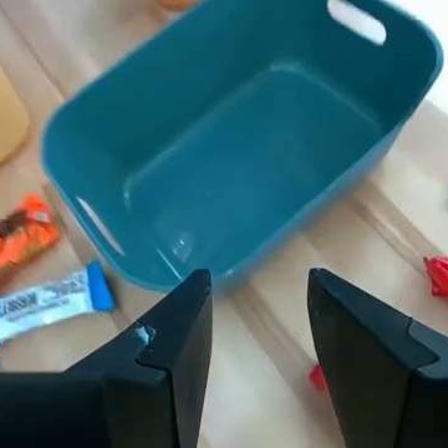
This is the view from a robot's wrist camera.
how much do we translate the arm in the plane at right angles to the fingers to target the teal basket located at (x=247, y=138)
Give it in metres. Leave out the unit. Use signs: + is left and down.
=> (0.001, -0.009)
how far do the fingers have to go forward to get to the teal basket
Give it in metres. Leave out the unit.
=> 0.193
